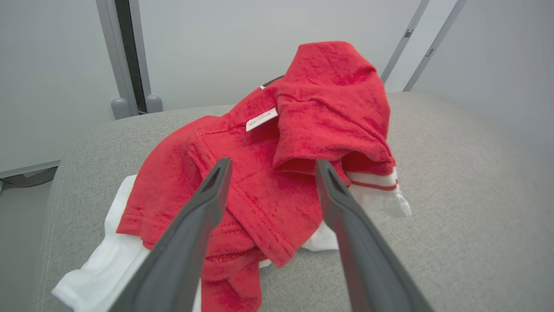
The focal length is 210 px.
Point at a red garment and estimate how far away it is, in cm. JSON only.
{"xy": [327, 99], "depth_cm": 14.0}
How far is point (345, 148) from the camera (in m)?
0.126
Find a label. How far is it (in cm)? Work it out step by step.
Position in the image: (270, 114)
Edge pixels: (246, 127), (276, 111)
Apparent span = √((276 − 246)² + (127 − 111)²) = 34 px
True span ≈ 2.6 cm
Distance = focal length × true span / apparent span = 210 × 2.6 / 34 = 16.1 cm
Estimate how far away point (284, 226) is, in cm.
14.5
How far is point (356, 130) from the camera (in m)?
0.128
